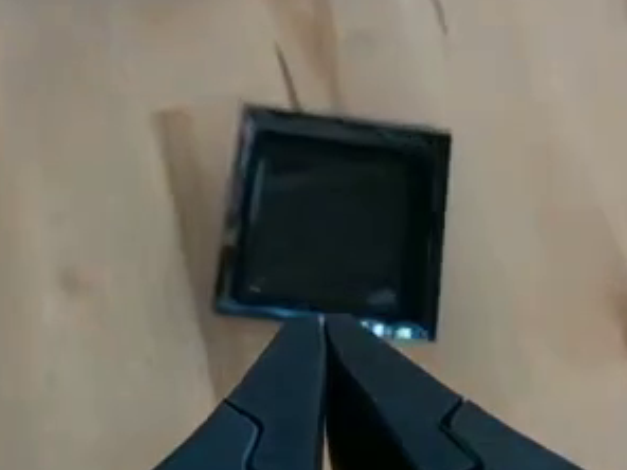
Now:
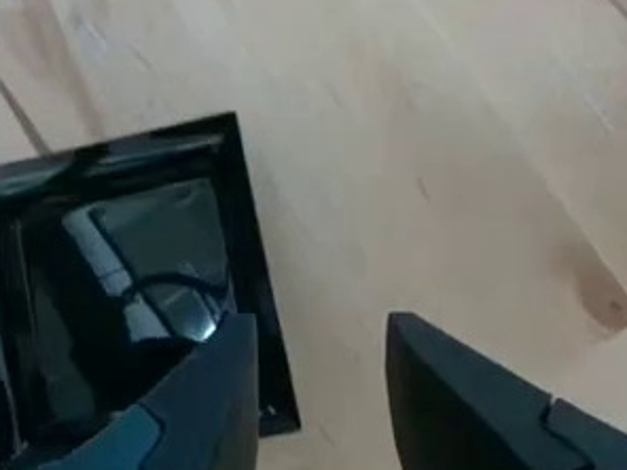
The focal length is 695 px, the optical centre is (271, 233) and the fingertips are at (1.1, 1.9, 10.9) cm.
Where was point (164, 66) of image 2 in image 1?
[397, 87]
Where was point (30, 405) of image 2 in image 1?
[246, 276]
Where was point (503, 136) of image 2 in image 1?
[603, 214]
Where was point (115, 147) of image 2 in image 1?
[364, 122]
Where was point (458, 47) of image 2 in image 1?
[591, 147]
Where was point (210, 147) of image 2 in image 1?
[420, 149]
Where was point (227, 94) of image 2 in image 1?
[435, 119]
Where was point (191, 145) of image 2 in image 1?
[408, 143]
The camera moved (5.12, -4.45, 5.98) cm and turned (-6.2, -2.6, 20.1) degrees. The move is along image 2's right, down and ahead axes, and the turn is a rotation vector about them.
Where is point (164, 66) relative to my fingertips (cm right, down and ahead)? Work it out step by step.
In image 1: (397, 87)
Lens distortion: small
Without the rotation = (397, 87) rotated by (6.2, 2.6, -20.1) degrees = (360, -36)
Disparity in x = 360 − 164 = 196 px
Pixels from centre = 360 − 271 = 89 px
Depth = (focal length × move right − pixels from centre × move ahead) ÷ disparity = (695 × 5.12 − 89 × 5.98) ÷ 196 = (3558.4 − 532.22) ÷ 196 = 3026.18 ÷ 196 = 15.4 cm
Right of the camera = (x − centre x) × depth ÷ focal length = (164 − 271) × 15.4 ÷ 695 = -2.4 cm
Down from the camera = (y − centre y) × depth ÷ focal length = (66 − 233) × 15.4 ÷ 695 = -3.7 cm
From the fingertips = (right, down, depth) − fingertips = (-2.4, -3.7, 15.4) − (1.1, 1.9, 10.9) = (-3.5, -5.6, 4.5) cm
Between the fingers? no
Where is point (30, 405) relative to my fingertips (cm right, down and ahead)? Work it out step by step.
In image 1: (246, 276)
Lens distortion: small
Without the rotation = (246, 276) rotated by (6.2, 2.6, -20.1) degrees = (280, 203)
Disparity in x = 280 − 30 = 250 px
Pixels from centre = 280 − 271 = 9 px
Depth = (focal length × move right − pixels from centre × move ahead) ÷ disparity = (695 × 5.12 − 9 × 5.98) ÷ 250 = (3558.4 − 53.82) ÷ 250 = 3504.58 ÷ 250 = 14.0 cm
Right of the camera = (x − centre x) × depth ÷ focal length = (30 − 271) × 14.0 ÷ 695 = -4.9 cm
Down from the camera = (y − centre y) × depth ÷ focal length = (405 − 233) × 14.0 ÷ 695 = 3.5 cm
From the fingertips = (right, down, depth) − fingertips = (-4.9, 3.5, 14.0) − (1.1, 1.9, 10.9) = (-6.0, 1.6, 3.1) cm
Between the fingers? no
